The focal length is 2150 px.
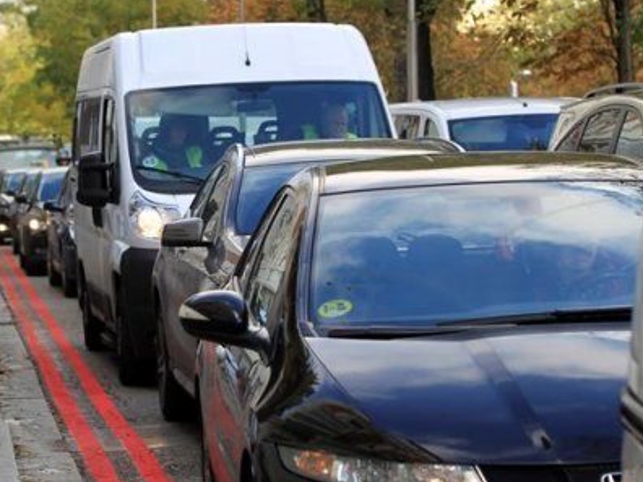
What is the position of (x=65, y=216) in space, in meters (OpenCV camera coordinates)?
(-2.75, -0.26, 23.00)

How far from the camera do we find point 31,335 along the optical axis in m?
19.8

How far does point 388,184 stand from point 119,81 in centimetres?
794

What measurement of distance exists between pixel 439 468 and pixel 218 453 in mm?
1961

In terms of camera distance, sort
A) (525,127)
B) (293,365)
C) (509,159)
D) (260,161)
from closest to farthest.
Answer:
(293,365), (509,159), (260,161), (525,127)

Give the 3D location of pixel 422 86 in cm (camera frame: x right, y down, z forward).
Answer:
(182, -276, 3863)

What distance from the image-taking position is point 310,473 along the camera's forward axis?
5917 mm

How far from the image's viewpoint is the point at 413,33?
3606 cm

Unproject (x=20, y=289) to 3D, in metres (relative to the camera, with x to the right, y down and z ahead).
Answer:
(-3.86, 0.63, 27.46)

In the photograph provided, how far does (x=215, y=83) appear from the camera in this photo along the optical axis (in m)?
15.4

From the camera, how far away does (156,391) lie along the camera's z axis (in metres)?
14.3

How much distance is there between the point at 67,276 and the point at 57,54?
4770 centimetres

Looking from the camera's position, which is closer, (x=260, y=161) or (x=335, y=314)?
(x=335, y=314)

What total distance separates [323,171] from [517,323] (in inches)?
56.7

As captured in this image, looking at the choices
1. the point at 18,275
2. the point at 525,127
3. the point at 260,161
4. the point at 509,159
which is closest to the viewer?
the point at 509,159

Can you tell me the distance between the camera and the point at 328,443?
594cm

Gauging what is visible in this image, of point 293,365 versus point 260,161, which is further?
point 260,161

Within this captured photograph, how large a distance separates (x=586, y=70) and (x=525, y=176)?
33625 millimetres

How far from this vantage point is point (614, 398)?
19.8 feet

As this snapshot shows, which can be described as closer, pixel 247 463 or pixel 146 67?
pixel 247 463

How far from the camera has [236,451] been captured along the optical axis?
6.97m

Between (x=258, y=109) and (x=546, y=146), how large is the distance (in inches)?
200

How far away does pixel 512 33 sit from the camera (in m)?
36.8
